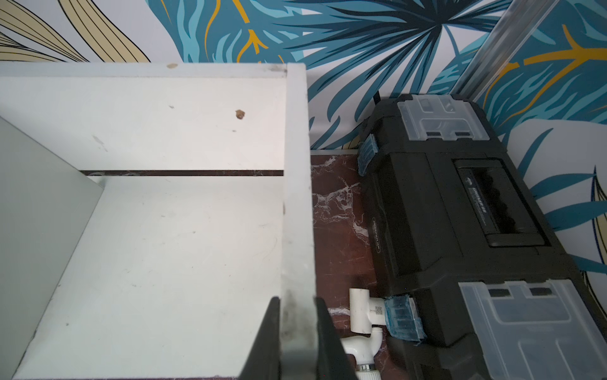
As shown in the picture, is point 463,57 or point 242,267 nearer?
point 242,267

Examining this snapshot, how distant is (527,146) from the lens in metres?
0.328

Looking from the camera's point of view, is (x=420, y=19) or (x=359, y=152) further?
(x=359, y=152)

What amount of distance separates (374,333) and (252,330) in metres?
0.290

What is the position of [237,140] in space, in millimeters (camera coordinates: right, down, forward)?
(-42, -30, 147)

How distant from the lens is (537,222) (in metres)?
0.277

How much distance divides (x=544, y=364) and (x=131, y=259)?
0.390 m

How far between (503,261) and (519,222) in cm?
6.5

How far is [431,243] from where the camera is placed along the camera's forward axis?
26.5cm

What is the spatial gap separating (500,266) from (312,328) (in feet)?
0.975

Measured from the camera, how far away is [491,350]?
0.210m

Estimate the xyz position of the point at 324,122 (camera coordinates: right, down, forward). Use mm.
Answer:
(61, -143, 503)

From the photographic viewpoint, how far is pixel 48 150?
0.159 m

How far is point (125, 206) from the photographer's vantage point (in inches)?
7.62

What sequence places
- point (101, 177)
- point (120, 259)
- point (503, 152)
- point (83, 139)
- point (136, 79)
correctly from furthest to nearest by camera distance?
1. point (503, 152)
2. point (101, 177)
3. point (120, 259)
4. point (83, 139)
5. point (136, 79)

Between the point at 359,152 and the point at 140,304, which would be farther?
the point at 359,152

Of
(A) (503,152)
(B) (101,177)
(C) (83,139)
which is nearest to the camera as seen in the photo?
(C) (83,139)

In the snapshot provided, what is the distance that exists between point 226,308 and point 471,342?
0.794 ft

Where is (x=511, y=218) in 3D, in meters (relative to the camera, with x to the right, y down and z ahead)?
(0.281, 0.038, 0.280)

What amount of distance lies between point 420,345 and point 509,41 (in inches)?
17.44

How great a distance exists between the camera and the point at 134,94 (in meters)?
0.120

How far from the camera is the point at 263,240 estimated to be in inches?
7.01

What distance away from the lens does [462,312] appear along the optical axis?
22.8 centimetres
